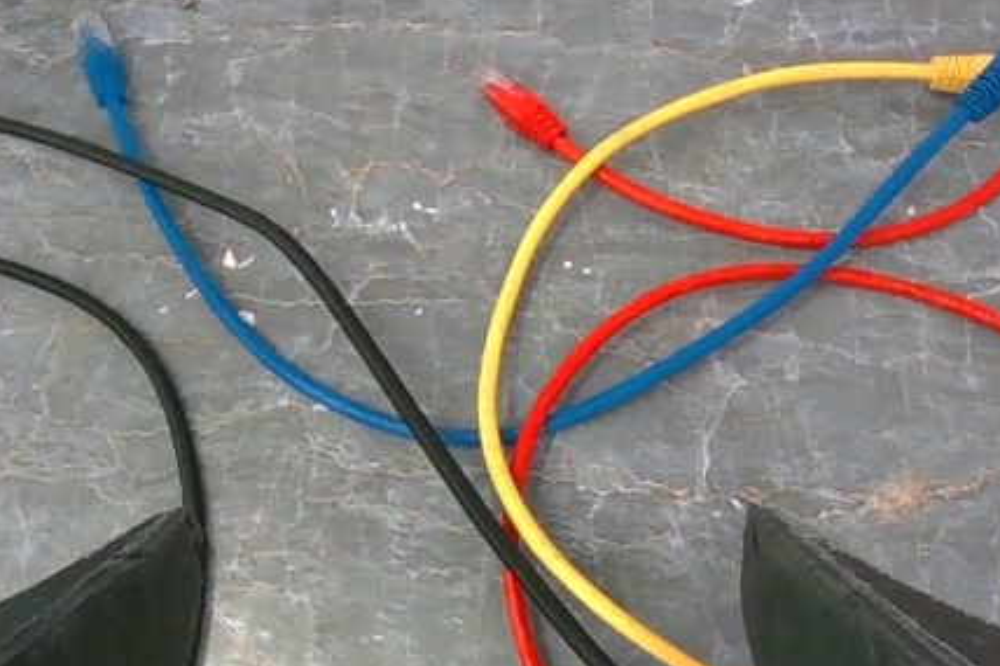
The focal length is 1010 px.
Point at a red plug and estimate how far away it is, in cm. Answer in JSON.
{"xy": [519, 106], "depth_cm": 36.6}
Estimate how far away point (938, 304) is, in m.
0.34
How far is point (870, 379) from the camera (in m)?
0.34
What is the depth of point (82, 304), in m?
0.37
